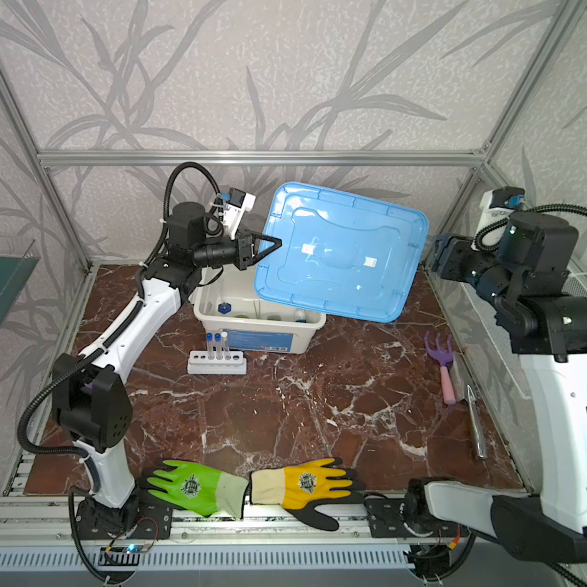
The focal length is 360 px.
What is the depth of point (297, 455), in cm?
84.8
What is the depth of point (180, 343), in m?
1.05
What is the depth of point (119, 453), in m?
0.58
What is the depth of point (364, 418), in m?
0.90
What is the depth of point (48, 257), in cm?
107.7
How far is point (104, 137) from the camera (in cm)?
94.8
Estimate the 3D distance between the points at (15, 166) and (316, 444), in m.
1.02
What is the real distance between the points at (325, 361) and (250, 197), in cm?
54.4
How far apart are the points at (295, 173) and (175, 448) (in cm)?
80.3
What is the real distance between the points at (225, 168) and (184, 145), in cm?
13.1
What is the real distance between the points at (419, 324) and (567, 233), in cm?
72.3
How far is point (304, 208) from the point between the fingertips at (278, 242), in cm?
8.5
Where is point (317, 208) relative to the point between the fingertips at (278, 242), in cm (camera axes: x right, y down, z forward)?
7.8, -6.6, -1.4
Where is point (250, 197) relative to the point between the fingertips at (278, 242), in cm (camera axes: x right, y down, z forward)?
-5.7, -7.6, -5.9
